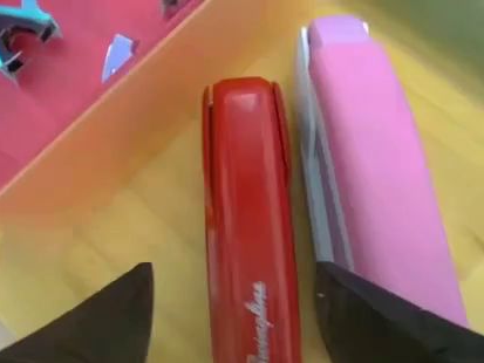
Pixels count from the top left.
Along the image's vertical axis, the pink stapler at column 380, row 234 is displaced from the red stapler at column 246, row 141 in this direction: down.
To reach the red stapler at column 246, row 141, the pink stapler at column 380, row 234 would have to move horizontally in the image, toward the left.
